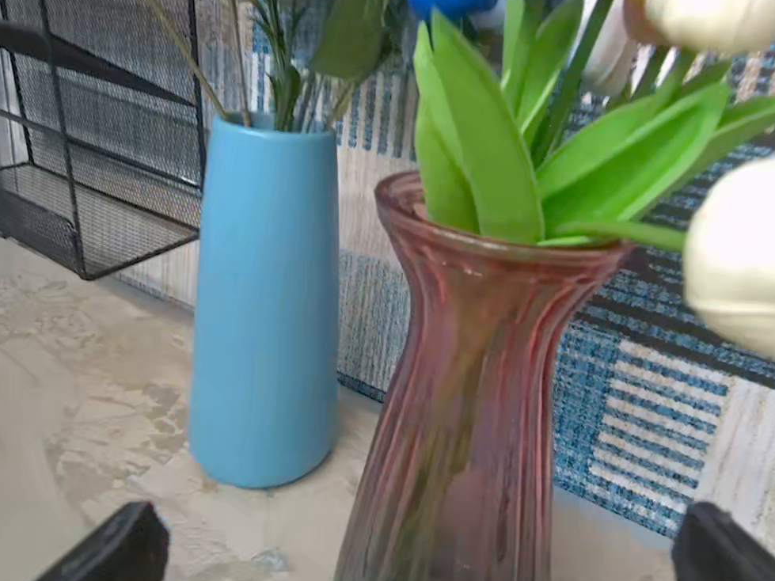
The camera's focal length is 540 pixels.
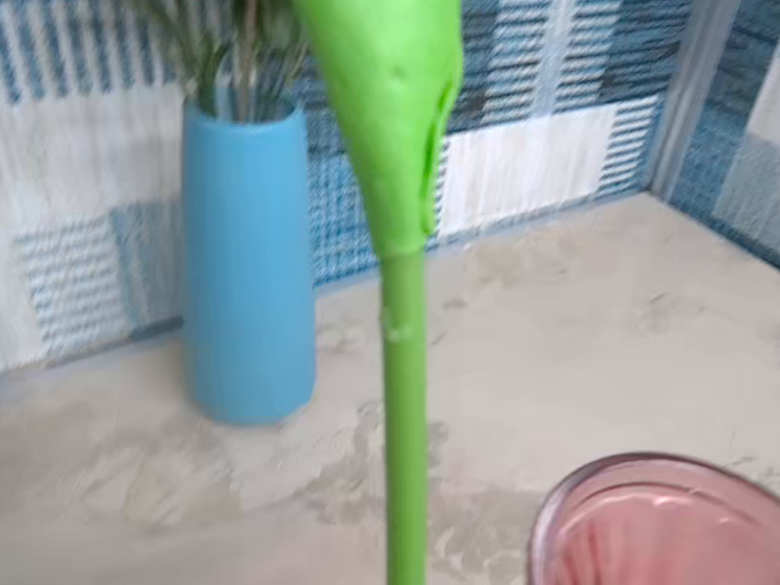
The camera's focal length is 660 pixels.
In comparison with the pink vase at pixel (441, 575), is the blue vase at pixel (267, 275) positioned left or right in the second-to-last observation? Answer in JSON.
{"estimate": "left"}
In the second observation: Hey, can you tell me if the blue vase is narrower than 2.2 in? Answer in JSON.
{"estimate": false}
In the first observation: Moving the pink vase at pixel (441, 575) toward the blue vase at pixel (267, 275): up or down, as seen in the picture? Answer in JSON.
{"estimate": "up"}
